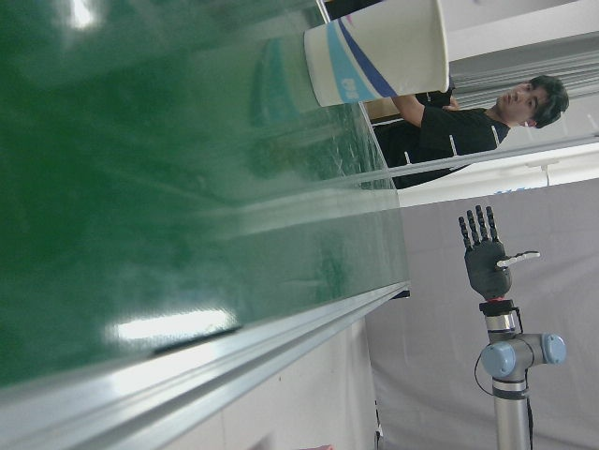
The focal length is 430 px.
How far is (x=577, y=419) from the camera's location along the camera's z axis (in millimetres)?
1413

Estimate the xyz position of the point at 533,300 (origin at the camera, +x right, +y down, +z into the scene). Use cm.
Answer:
(79.7, 26.0, 148.1)

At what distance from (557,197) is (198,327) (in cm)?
164.9

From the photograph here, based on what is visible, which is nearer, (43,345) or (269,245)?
(43,345)

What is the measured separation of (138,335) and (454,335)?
161.6cm

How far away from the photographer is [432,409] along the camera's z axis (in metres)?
1.563

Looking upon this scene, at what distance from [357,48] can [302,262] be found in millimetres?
164

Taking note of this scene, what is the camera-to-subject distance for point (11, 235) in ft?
0.219

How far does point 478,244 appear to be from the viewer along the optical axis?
1.258 meters

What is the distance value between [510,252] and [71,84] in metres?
1.638

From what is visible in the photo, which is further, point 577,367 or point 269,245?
point 577,367

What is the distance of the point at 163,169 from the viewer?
108 mm

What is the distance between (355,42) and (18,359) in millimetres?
281

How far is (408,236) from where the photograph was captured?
162.6 cm

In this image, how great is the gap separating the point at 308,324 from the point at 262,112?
0.102 meters

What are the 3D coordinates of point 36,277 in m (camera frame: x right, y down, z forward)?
(-0.043, 0.009, 0.070)

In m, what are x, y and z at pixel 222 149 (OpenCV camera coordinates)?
(-0.026, -0.025, 0.141)

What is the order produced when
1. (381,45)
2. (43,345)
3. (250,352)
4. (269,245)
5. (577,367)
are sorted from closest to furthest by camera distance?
(43,345) → (250,352) → (269,245) → (381,45) → (577,367)

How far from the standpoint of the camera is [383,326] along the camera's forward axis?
163.4 cm

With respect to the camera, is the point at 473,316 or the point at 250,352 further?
the point at 473,316

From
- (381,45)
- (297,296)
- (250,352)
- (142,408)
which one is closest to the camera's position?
(142,408)

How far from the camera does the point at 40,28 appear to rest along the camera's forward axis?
78 mm

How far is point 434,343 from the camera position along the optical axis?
1571mm
